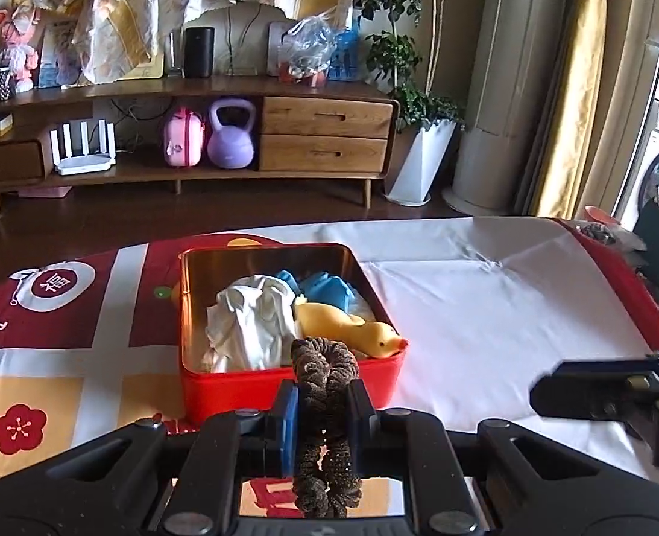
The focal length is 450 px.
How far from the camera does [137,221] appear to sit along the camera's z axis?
1.543m

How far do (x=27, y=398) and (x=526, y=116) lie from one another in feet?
6.104

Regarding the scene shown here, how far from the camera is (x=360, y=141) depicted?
1.665 m

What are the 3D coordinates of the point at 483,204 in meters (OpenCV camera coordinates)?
(0.682, -0.281, 1.906)

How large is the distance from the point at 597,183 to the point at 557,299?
4.734ft

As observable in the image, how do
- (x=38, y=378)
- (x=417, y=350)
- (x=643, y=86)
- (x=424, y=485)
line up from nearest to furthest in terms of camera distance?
(x=424, y=485)
(x=38, y=378)
(x=417, y=350)
(x=643, y=86)

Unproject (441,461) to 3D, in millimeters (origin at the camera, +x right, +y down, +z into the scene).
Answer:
(22, 38, 81)

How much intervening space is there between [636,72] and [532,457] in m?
1.920

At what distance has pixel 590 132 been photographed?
153.9 centimetres

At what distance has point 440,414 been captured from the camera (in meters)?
0.376

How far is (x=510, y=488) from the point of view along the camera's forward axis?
67 millimetres

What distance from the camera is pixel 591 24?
1306mm

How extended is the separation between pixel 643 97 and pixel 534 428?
167.9 centimetres

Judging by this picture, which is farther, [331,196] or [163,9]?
[331,196]

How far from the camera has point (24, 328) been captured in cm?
38.9

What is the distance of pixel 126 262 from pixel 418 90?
148.1cm

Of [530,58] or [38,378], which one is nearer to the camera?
[38,378]

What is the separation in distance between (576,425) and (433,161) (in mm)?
1586

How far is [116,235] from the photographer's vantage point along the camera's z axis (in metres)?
1.461

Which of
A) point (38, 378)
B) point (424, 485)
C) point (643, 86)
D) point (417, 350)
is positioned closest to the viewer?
point (424, 485)

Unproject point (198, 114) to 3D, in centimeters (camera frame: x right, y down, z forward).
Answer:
(-48.3, -57.0, 155.6)

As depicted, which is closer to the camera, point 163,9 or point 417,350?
point 417,350

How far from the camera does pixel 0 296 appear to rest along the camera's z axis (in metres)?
0.419
